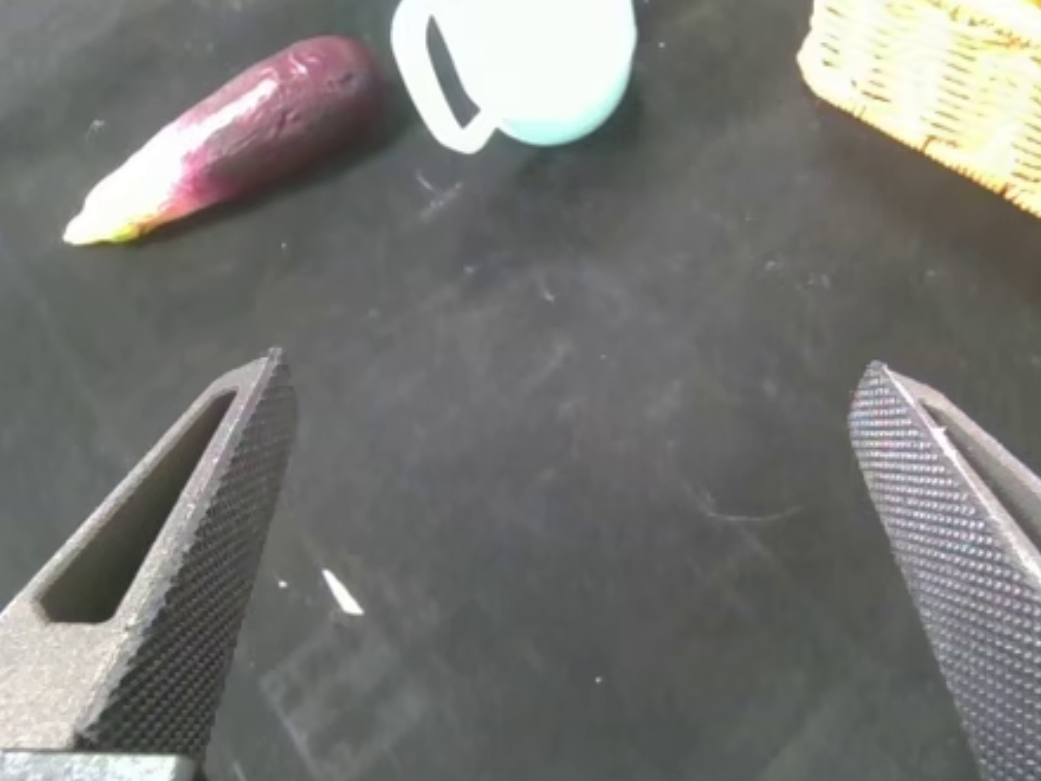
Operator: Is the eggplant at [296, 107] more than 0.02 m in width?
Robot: yes
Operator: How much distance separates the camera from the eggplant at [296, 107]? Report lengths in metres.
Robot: approx. 0.330 m
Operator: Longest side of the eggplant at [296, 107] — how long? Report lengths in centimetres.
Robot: approx. 16.5 cm
